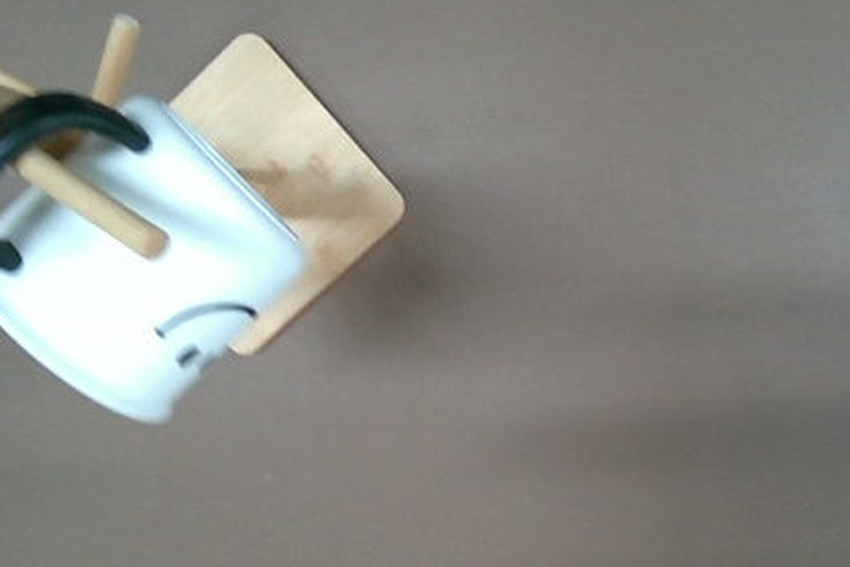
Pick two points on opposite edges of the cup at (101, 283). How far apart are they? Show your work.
Physical size ≈ 9.1 cm
Edges: (32, 353), (224, 162)
Size in the image = sqrt((224 - 32)^2 + (353 - 162)^2) = 271 px
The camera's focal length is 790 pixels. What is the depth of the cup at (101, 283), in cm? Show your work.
Depth = focal length * physical size / size in the image = 790 * 9.1 / 271 = 26.5 cm
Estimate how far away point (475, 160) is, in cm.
54.2
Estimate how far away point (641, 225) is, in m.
0.546
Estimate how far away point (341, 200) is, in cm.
53.7
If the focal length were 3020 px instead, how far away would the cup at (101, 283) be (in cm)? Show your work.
Depth = focal length * physical size / size in the image = 3020 * 9.1 / 271 = 101.4 cm
